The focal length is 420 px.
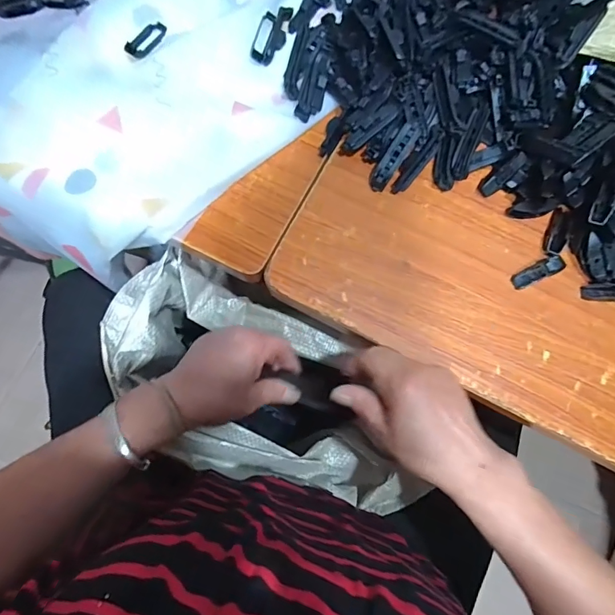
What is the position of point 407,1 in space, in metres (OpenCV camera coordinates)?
(0.104, -0.317, 0.431)

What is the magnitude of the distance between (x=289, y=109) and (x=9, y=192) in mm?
307

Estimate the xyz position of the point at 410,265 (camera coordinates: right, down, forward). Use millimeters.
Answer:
(102, -41, 416)

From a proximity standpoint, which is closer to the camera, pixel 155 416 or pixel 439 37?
pixel 155 416

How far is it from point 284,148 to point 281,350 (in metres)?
0.21

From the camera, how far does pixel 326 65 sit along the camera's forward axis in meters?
0.44

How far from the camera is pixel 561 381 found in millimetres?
391

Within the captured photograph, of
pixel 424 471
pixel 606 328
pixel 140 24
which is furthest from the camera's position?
pixel 140 24

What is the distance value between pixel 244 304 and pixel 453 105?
30.9 centimetres

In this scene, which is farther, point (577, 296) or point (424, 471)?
point (577, 296)

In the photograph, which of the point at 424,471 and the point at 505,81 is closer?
the point at 424,471

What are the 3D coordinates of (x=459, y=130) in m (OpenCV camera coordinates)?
(0.150, -0.175, 0.410)

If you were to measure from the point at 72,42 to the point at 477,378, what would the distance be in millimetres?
522

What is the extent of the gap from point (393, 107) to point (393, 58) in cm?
4.8

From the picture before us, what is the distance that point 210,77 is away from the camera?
441mm

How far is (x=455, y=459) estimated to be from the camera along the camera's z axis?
11.90 inches

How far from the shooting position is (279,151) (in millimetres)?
440

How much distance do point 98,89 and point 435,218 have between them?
14.26 inches

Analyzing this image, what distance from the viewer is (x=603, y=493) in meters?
0.91

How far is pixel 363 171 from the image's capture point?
1.438 feet

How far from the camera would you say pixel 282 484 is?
0.40 metres

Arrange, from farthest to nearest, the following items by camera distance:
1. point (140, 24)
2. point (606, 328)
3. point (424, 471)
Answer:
1. point (140, 24)
2. point (606, 328)
3. point (424, 471)

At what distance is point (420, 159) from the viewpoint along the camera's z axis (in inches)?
16.61
